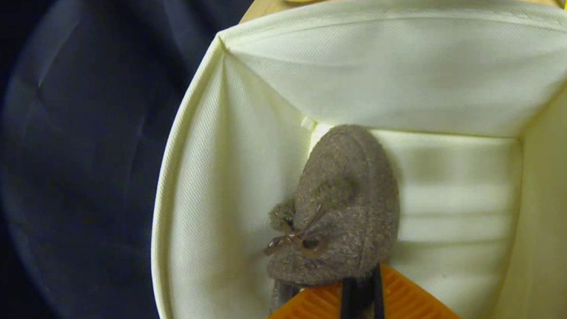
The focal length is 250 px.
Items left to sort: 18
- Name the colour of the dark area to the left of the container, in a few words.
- Dark navy blue
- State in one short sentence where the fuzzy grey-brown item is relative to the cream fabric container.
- The fuzzy grey-brown item is over the open cream fabric container.
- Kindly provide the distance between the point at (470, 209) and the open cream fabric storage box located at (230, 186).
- Somewhere around 7.6 inches.
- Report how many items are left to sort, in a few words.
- 18 items
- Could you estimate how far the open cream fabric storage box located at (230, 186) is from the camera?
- I'd estimate 6.5 inches.
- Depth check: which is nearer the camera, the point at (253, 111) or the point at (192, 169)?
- Looks like the point at (192, 169).
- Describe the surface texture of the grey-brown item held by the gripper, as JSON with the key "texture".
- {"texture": "fuzzy"}
